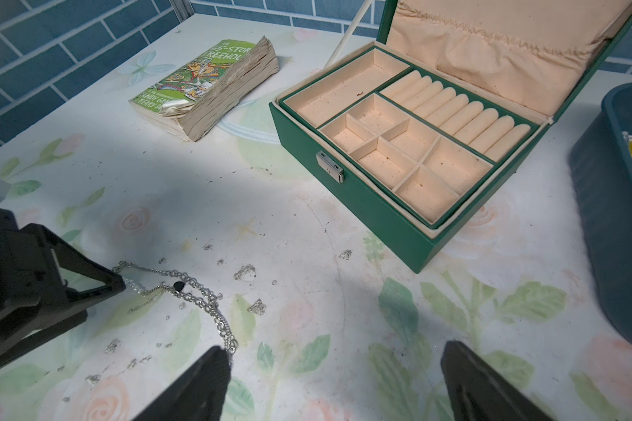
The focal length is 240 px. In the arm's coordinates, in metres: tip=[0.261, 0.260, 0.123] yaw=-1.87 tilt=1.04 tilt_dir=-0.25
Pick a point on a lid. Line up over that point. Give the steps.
Lid: pixel (519, 47)
Spot straight below the gripper: (344, 369)
Gap right in the picture ≈ 0.186 m
Gap up in the picture ≈ 0.254 m
Picture right, in the arm's axes = (cos(yaw), sin(yaw)) = (cos(-1.87), sin(-1.87)) = (-0.295, -0.956)
Picture up, in the arm's axes = (-sin(yaw), cos(yaw)) = (0.956, -0.295)
Move = gap right × picture right + gap up × picture up = 0.186 × (-0.295, -0.956) + 0.254 × (0.956, -0.295) = (0.188, -0.253) m
Goal = tip + move = (0.261, 0.260) + (0.188, -0.253) = (0.449, 0.007) m
Distance to move = √(0.188² + (-0.253)²) = 0.315 m
Lined up to begin with (within 0.02 m)? 0.315 ≥ 0.02, so no
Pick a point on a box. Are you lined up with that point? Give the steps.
Box: pixel (412, 126)
Spot straight below the gripper: (344, 369)
Gap right in the picture ≈ 0.080 m
Gap up in the picture ≈ 0.205 m
Picture right, in the arm's axes = (cos(yaw), sin(yaw)) = (cos(-1.87), sin(-1.87)) = (-0.295, -0.956)
Picture up, in the arm's axes = (-sin(yaw), cos(yaw)) = (0.956, -0.295)
Move = gap right × picture right + gap up × picture up = 0.080 × (-0.295, -0.956) + 0.205 × (0.956, -0.295) = (0.172, -0.137) m
Goal = tip + move = (0.261, 0.260) + (0.172, -0.137) = (0.433, 0.123) m
Distance to move = √(0.172² + (-0.137)²) = 0.220 m
Lined up (within 0.02 m)? 0.220 ≥ 0.02, so no
